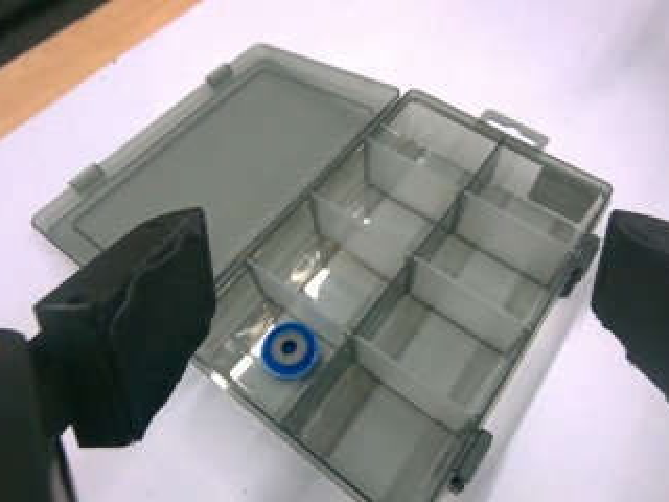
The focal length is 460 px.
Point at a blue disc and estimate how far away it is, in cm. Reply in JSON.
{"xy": [289, 350], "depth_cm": 23.6}
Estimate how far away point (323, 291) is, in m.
0.256
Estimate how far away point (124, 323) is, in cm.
6.6
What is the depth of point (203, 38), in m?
0.368
